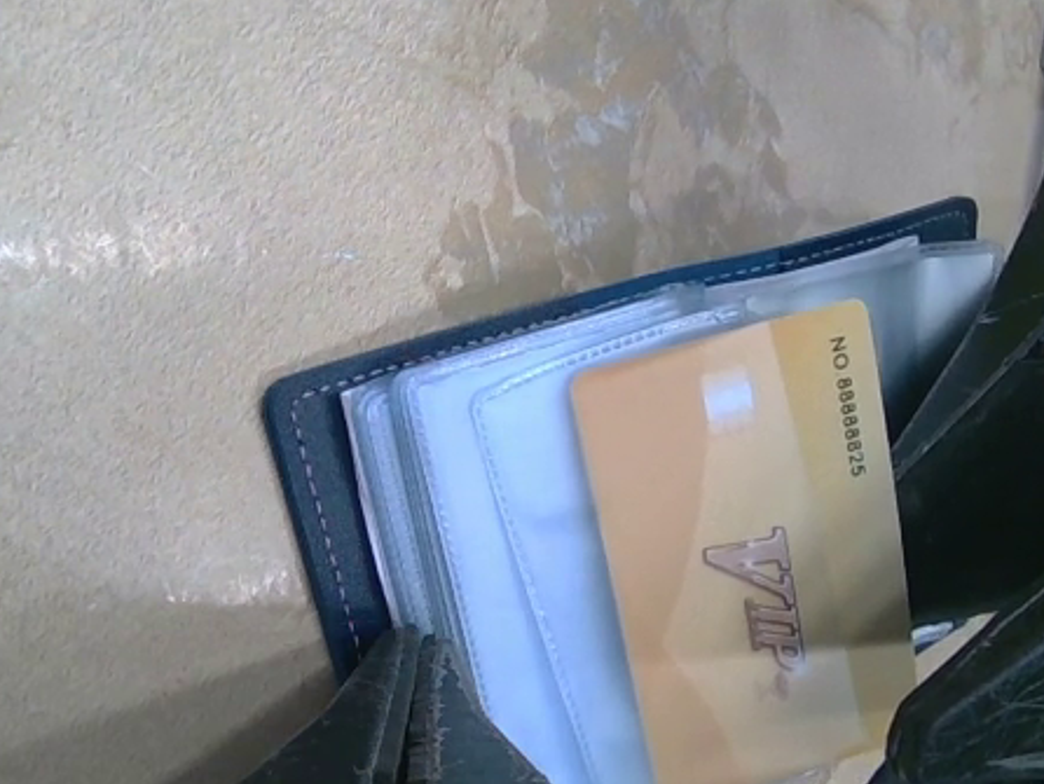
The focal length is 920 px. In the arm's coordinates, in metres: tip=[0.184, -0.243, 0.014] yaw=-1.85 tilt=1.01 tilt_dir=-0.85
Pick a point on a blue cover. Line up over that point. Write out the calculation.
Blue cover: at (303, 410)
Spot straight below the gripper: (393, 650)
Error right in the image ≈ -0.020 m
Error up in the image ≈ 0.039 m
Image right, in the arm's axes = (cos(yaw), sin(yaw)) = (cos(-1.85), sin(-1.85)) = (-0.276, -0.961)
Image up, in the arm's axes = (-sin(yaw), cos(yaw)) = (0.961, -0.276)
Move = error right × image right + error up × image up = -0.020 × (-0.276, -0.961) + 0.039 × (0.961, -0.276) = (0.043, 0.008) m
Goal = tip + move = (0.184, -0.243) + (0.043, 0.008) = (0.227, -0.235) m
Distance to move = √(0.043² + 0.008²) = 0.044 m
Lined up already (within 0.02 m)? 0.044 ≥ 0.02, so no
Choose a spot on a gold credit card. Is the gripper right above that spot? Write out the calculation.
Gold credit card: at (736, 450)
Spot straight below the gripper: (393, 650)
Error right in the image ≈ 0.039 m
Error up in the image ≈ 0.034 m
Image right, in the arm's axes = (cos(yaw), sin(yaw)) = (cos(-1.85), sin(-1.85)) = (-0.276, -0.961)
Image up, in the arm's axes = (-sin(yaw), cos(yaw)) = (0.961, -0.276)
Move = error right × image right + error up × image up = 0.039 × (-0.276, -0.961) + 0.034 × (0.961, -0.276) = (0.022, -0.047) m
Goal = tip + move = (0.184, -0.243) + (0.022, -0.047) = (0.206, -0.290) m
Distance to move = √(0.022² + (-0.047)²) = 0.052 m
Lined up (within 0.02 m)? 0.052 ≥ 0.02, so no
